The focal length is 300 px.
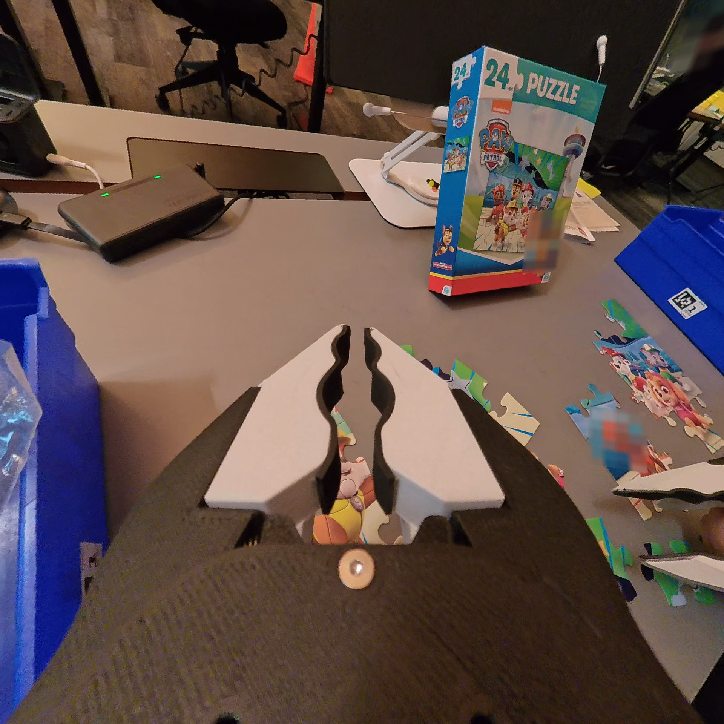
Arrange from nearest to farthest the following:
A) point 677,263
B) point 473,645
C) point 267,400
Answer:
point 473,645, point 267,400, point 677,263

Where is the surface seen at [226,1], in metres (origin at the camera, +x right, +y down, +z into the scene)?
(-0.584, -1.552, 1.308)

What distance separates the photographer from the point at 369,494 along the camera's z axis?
0.233 m

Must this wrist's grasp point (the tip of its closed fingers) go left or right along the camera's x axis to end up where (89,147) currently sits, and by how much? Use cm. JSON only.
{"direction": "left", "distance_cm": 30.7}

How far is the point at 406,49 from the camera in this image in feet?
0.885

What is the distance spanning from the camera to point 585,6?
317 mm

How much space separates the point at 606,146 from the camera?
6.134 feet

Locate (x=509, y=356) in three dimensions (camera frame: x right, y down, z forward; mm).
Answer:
(174, -6, 357)

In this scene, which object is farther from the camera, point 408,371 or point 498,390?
point 498,390

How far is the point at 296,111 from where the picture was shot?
2.066m

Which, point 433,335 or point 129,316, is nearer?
point 129,316

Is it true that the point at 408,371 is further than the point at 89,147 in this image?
No

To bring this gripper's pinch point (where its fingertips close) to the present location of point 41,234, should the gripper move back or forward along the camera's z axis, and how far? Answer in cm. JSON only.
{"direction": "forward", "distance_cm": 11.7}

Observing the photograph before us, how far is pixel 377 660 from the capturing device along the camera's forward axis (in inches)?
1.61

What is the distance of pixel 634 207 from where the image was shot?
2883mm

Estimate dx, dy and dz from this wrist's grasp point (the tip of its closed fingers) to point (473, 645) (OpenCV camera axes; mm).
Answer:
(16, 54, -110)

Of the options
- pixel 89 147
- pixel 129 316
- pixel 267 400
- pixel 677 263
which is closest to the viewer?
pixel 267 400

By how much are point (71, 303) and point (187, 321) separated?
8.6cm

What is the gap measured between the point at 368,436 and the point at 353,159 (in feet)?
1.475

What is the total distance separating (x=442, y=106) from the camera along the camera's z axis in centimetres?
31.0

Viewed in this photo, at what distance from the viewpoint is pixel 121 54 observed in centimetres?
181.9

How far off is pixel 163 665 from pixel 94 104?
210.5cm

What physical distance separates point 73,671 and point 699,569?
0.294 meters

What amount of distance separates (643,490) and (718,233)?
67.8 centimetres

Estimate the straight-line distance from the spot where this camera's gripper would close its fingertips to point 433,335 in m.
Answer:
0.205

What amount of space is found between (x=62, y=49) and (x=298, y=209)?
8.256ft

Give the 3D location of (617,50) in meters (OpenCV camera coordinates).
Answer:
(0.305, -0.372, 0.363)
